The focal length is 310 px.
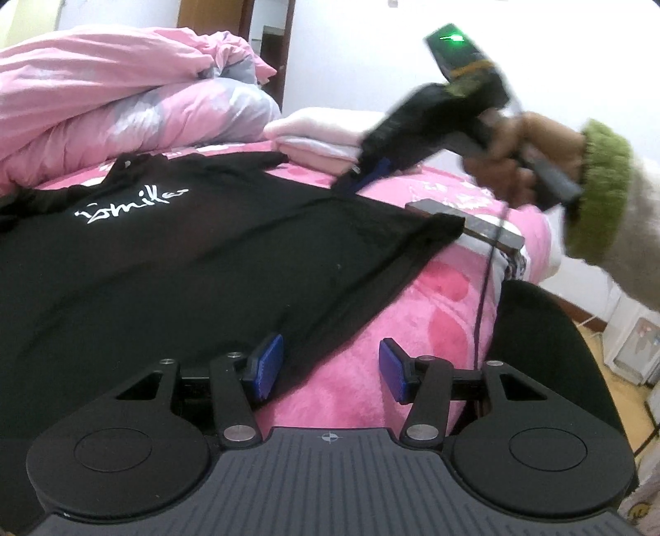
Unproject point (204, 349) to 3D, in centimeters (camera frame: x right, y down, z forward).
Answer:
(-6.4, 4.0, 14.3)

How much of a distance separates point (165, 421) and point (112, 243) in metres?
0.245

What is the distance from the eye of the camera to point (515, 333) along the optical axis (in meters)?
0.216

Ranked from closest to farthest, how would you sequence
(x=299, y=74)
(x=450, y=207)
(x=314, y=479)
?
(x=314, y=479) < (x=450, y=207) < (x=299, y=74)

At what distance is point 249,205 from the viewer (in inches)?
13.35

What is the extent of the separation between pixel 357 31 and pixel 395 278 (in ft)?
5.882

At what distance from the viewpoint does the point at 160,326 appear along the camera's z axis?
153mm

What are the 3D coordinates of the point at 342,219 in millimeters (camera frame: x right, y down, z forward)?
(11, -53, 316)

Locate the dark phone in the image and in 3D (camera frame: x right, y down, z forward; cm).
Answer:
(474,219), at (19.4, -7.0, 38.3)

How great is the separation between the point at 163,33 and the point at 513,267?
856 millimetres

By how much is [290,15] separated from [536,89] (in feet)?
5.685

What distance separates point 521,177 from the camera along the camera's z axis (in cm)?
20.6

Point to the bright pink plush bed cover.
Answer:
[371,363]

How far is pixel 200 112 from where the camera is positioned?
2.138 ft

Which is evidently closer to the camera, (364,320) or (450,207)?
(364,320)

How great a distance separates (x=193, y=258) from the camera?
0.222 meters

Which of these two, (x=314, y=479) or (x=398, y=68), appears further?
(x=398, y=68)

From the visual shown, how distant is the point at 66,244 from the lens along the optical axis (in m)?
0.222

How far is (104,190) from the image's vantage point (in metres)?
0.348
